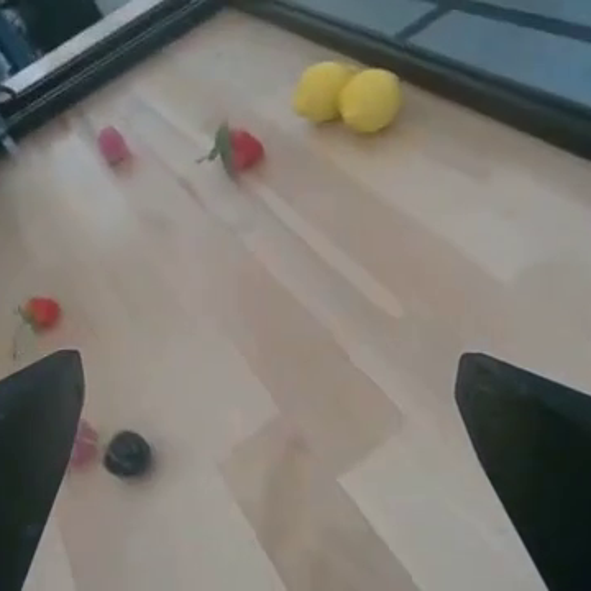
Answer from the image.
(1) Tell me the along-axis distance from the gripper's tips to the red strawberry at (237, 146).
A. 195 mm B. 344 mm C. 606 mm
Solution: B
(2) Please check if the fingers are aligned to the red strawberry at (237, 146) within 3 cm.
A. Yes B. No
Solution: A
